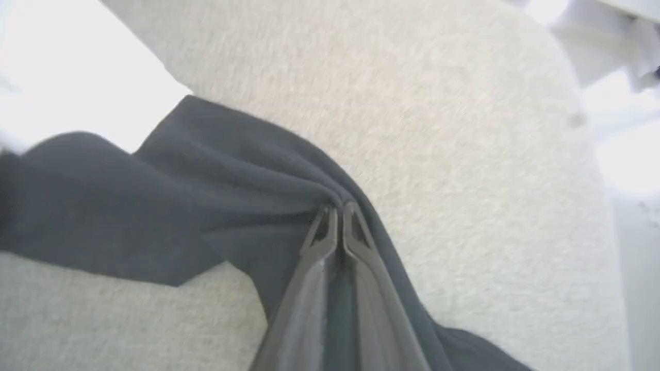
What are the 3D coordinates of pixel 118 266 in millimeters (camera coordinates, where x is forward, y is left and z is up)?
(120, 102, -40)

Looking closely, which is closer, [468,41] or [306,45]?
[306,45]

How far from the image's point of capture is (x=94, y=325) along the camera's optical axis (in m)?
0.109

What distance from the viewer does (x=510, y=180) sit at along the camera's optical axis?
7.37 inches

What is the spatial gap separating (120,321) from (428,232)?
0.168 metres

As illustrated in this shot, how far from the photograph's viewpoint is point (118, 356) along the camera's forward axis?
0.108 metres

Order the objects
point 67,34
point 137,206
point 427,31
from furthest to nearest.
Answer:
point 427,31, point 67,34, point 137,206

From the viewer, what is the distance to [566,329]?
0.503ft

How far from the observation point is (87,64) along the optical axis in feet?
0.486

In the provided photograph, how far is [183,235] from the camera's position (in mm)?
130

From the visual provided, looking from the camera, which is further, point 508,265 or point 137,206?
point 508,265

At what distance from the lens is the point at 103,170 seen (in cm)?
12.6

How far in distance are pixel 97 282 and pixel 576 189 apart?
0.326 metres

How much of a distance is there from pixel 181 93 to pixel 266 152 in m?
0.068

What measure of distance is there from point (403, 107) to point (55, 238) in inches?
8.48

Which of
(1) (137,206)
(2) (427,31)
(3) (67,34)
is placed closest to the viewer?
(1) (137,206)

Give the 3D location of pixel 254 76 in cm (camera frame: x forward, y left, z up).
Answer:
(16.3, 4.8, 7.1)

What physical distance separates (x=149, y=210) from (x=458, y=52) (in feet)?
0.855

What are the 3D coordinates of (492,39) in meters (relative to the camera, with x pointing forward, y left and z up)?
(0.237, -0.158, 0.140)

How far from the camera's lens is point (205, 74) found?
15.6 centimetres

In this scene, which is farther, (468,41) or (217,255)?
(468,41)

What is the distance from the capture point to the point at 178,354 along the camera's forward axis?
11.4 cm

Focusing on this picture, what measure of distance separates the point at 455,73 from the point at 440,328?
192mm
